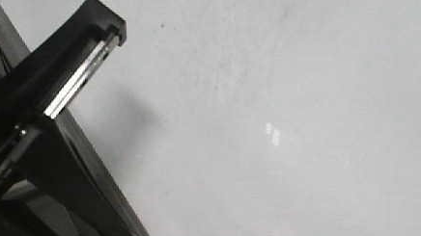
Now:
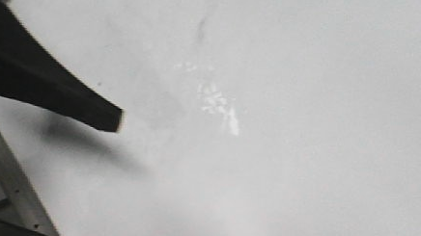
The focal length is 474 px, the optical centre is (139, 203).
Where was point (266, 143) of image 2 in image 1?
[361, 63]
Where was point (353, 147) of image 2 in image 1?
out of view
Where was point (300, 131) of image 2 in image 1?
[406, 46]
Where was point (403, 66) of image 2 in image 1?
out of view
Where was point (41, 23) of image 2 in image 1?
out of view
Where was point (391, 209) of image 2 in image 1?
out of view
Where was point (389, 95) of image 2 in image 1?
out of view
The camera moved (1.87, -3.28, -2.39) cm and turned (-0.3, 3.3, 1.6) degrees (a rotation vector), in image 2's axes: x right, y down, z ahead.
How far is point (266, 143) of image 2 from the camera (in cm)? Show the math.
Same point in image 1: (361, 63)
Lens distortion: small
With the camera's turn undone = (361, 63) rotated by (0.3, -3.3, -1.6) degrees = (325, 58)
Parallax in y = 58 - 143 = -85 px
Pixels from centre = 58 - 203 = -145 px
Depth = (focal length * move down - pixels from centre * move ahead) / parallax = (474 * (-3.28) - (-145) * (-2.39)) / (-85) = (-1554.72 - 346.55) / (-85) = -1901.27 / (-85) = 22.4 cm
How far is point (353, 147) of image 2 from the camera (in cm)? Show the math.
Same point in image 1: out of view, so can't triangulate
Estimated depth: about 20.3 cm
